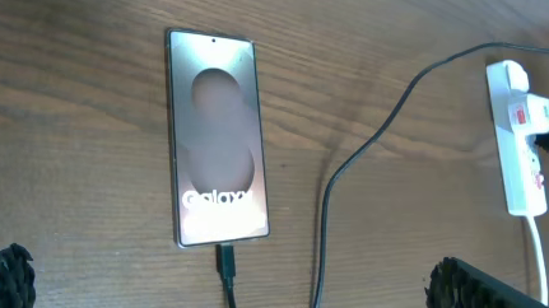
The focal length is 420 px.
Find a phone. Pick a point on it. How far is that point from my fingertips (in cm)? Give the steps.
Where the fingertips would meet: pixel (227, 281), depth: about 9.5 cm
Phone: pixel (215, 116), depth: about 32.6 cm
Ahead = object depth - fingertip depth = 32.6 - 9.5 = 23.1 cm
Right of the fingertips: about -1.1 cm
Down from the fingertips: about -4.9 cm
Distance = sqrt(ahead^2 + right^2 + down^2) = sqrt(23.1^2 + (-1.1)^2 + (-4.9)^2) = 23.6 cm
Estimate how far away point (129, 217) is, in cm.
28.0
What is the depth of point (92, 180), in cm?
27.2
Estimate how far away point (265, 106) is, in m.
0.36
